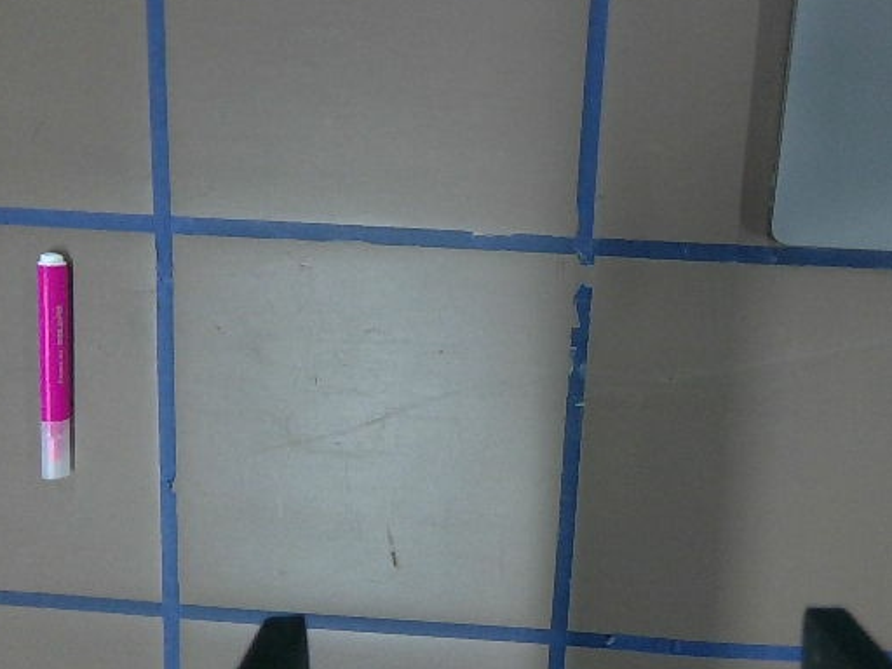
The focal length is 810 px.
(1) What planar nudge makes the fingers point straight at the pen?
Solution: left: 0.268 m, up: 0.006 m
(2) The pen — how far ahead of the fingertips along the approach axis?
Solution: 0.313 m
